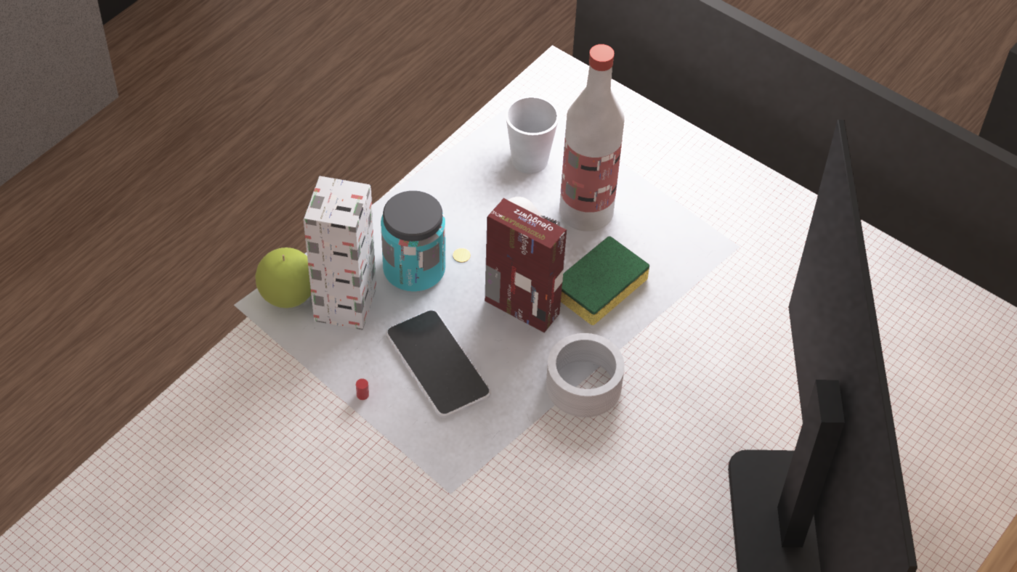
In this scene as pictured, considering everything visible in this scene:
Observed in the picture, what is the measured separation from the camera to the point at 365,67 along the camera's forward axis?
375.6 centimetres

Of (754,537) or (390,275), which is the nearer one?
(754,537)

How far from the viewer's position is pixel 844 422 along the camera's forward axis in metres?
1.785

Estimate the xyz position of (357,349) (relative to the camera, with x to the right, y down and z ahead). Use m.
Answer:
(-0.196, 0.082, 2.169)

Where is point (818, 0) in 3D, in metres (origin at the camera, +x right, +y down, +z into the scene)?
(0.726, -0.669, 3.934)

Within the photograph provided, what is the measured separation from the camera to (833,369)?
1852 mm

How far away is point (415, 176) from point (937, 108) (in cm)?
176.4

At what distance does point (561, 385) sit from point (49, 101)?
1.813 meters

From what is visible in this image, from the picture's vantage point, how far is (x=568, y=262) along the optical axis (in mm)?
2267

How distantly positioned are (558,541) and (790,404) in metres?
0.361

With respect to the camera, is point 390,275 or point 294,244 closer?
point 390,275

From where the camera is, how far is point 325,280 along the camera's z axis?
211.9cm

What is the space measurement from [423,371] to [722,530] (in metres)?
0.427

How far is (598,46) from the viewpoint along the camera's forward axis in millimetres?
2095

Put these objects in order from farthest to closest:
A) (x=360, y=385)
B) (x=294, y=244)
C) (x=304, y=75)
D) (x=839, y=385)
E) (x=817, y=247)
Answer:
(x=304, y=75) → (x=294, y=244) → (x=360, y=385) → (x=817, y=247) → (x=839, y=385)

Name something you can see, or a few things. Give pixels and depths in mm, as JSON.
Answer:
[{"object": "jar", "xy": [413, 241], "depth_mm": 2145}, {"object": "phone", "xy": [438, 364], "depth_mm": 2148}]

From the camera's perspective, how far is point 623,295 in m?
2.220

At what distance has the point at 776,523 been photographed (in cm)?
201.6
